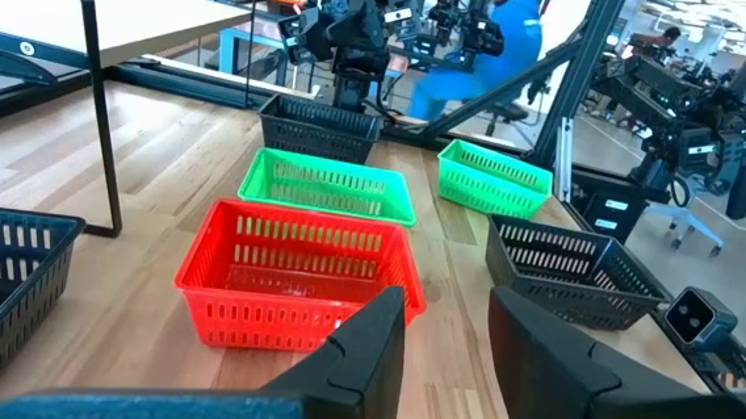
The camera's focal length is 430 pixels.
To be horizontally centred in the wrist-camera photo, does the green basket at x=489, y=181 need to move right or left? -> left
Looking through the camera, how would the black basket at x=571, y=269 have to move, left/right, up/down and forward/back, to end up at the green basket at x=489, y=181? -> 8.4 centimetres left / 10.9 centimetres up / 6.8 centimetres forward
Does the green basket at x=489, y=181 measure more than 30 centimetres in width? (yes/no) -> no
